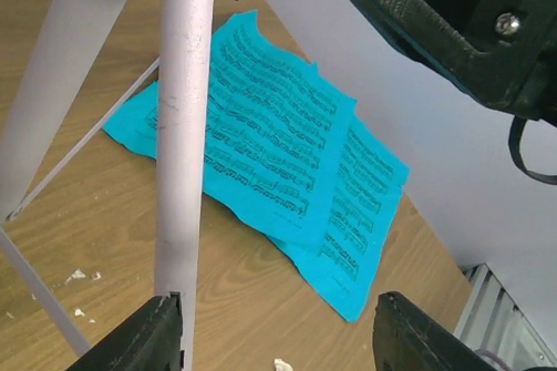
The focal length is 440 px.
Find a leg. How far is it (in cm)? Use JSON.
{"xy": [185, 29], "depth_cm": 10.2}
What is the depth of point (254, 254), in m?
0.37
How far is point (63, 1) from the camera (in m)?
0.13
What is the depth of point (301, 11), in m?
0.66
